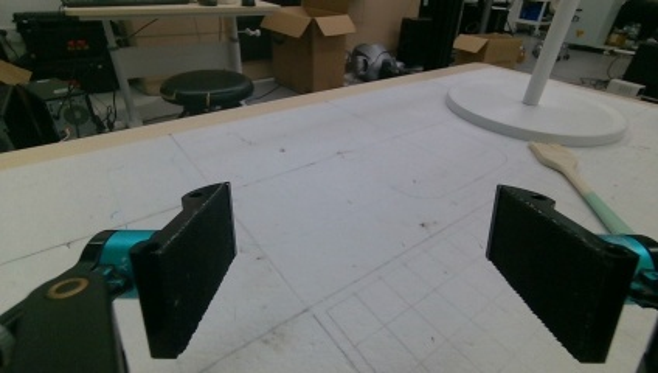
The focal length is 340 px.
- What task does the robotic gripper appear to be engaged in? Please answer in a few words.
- Possibly reaching for a utensil
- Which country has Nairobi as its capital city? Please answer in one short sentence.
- Nairobi is the capital city of Kenya.
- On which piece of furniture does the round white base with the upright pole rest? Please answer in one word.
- Table
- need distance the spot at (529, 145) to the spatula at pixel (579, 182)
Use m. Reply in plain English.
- The spatula at pixel (579, 182) lies at a distance from the spot at (529, 145) of about 0.077 m.
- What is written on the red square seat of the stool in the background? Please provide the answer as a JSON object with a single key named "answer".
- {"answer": "The stool's seat is black and round rather than red and square, and no writing is visible on it."}
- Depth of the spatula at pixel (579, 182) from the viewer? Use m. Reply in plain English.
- Looking through the camera, the spatula at pixel (579, 182) is about 0.289 m away.
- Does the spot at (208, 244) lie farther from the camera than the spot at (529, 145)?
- no
